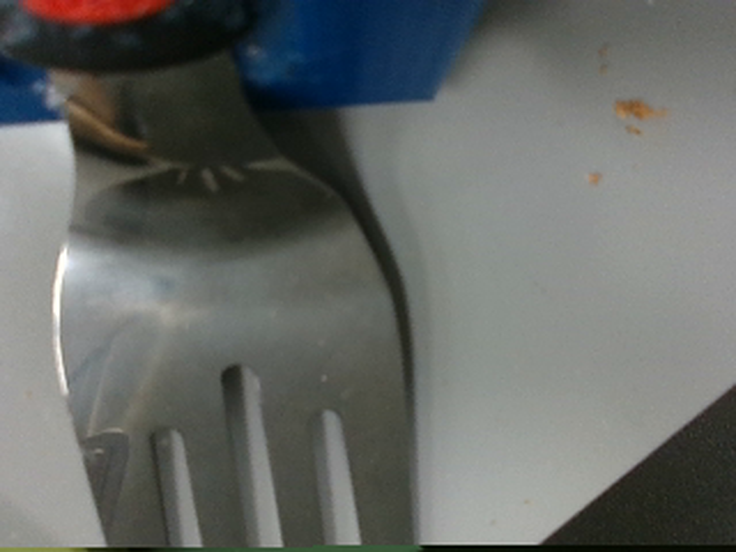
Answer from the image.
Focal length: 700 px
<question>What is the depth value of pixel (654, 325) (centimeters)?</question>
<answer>9.6 cm.</answer>
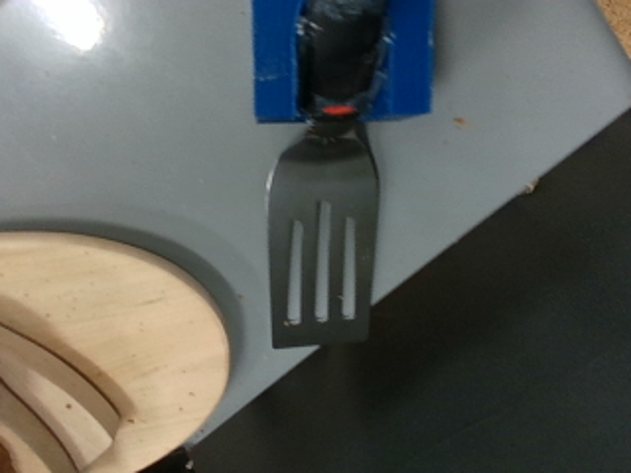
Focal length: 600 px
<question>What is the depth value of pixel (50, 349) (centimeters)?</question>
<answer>22.2 cm.</answer>
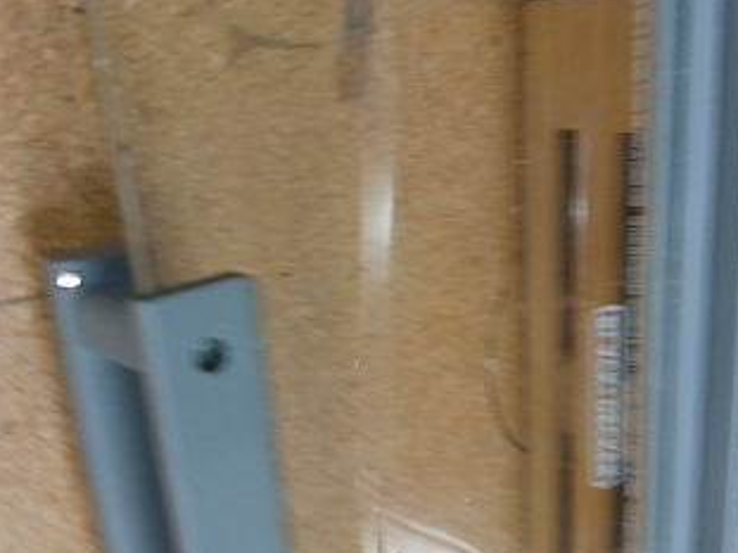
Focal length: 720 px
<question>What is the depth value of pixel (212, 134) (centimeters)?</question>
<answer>19.7 cm.</answer>
